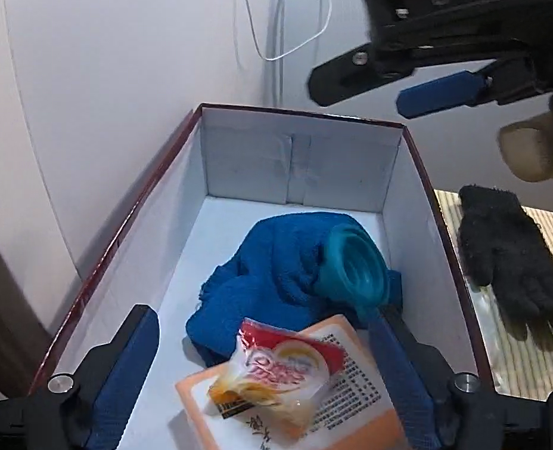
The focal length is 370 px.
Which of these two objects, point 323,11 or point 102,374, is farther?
point 323,11

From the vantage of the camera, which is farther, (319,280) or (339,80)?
(319,280)

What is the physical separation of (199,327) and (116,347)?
0.458 ft

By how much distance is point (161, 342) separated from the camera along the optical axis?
23.7 centimetres

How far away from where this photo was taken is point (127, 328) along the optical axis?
0.096 meters

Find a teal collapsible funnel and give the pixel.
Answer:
(351,273)

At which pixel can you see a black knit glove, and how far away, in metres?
(509,259), 0.298 metres

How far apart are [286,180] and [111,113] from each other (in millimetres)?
199

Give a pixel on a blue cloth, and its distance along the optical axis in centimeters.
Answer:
(266, 276), 25.3 centimeters

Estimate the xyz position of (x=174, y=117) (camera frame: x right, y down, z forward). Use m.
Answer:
(-0.078, -0.082, 0.265)

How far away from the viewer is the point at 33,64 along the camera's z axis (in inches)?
4.21

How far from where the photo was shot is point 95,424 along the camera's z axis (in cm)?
6.3

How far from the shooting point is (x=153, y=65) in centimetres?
21.1

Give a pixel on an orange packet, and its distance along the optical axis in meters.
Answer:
(292,442), 0.151 meters

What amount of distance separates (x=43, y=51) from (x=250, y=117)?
0.692 feet

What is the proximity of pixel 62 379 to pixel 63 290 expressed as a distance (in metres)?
0.088

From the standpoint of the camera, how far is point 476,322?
5.80 inches

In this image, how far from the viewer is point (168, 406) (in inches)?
7.92

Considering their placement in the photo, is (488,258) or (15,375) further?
(488,258)

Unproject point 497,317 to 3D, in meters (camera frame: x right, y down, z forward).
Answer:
(0.188, 0.080, 0.265)

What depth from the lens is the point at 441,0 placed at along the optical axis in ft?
0.273

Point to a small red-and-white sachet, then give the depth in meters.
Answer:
(277,372), 0.171 meters
